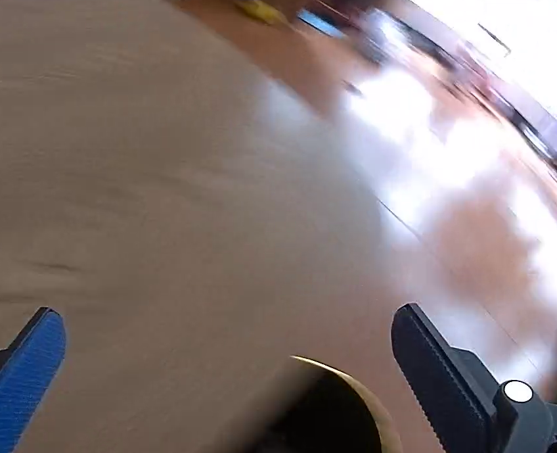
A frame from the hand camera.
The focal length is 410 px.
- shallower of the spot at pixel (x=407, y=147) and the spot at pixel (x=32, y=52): The spot at pixel (x=32, y=52)
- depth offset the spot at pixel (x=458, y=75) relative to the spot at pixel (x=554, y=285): 102 centimetres
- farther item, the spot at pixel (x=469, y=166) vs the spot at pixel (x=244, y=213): The spot at pixel (x=469, y=166)
